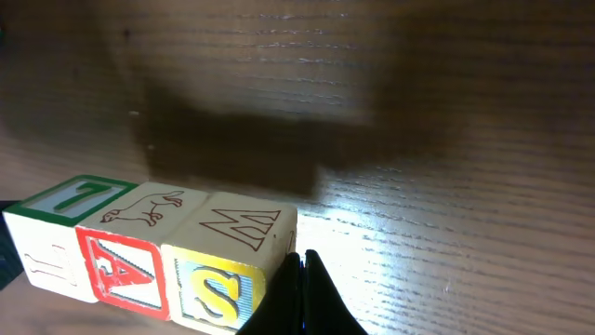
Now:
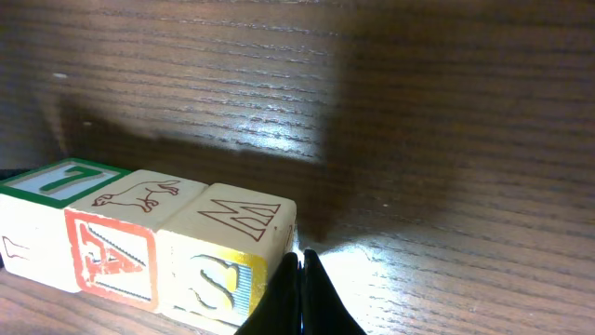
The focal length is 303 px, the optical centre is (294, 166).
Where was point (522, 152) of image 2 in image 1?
[469, 162]
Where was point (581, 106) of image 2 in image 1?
[504, 129]
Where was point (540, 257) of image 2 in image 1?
[492, 243]
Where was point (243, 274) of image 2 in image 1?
moved
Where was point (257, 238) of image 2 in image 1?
moved
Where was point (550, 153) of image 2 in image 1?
[488, 162]
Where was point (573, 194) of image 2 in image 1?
[509, 193]
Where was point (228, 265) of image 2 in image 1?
moved
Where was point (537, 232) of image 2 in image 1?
[487, 223]
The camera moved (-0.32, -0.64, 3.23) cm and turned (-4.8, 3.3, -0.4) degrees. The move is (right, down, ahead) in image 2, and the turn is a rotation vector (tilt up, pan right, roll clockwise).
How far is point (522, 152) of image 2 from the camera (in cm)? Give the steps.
In image 1: (469, 162)
Lens distortion: small
Without the rotation = (469, 162) rotated by (4.8, -3.3, 0.4) degrees = (447, 138)
Parallax in x = 447 − 522 = -75 px
Pixels from centre = 447 − 294 = 153 px
Depth = (focal length × move right − pixels from centre × move ahead) ÷ parallax = (303 × (-0.32) − 153 × 3.23) ÷ (-75) = (-96.96 − 494.19) ÷ (-75) = -591.15 ÷ (-75) = 7.9 cm
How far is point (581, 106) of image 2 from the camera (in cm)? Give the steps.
In image 1: (504, 129)
Lens distortion: small
Without the rotation = (504, 129) rotated by (4.8, -3.3, 0.4) degrees = (482, 106)
Parallax in x = 482 − 581 = -99 px
Pixels from centre = 482 − 294 = 188 px
Depth = (focal length × move right − pixels from centre × move ahead) ÷ parallax = (303 × (-0.32) − 188 × 3.23) ÷ (-99) = (-96.96 − 607.24) ÷ (-99) = -704.2 ÷ (-99) = 7.1 cm
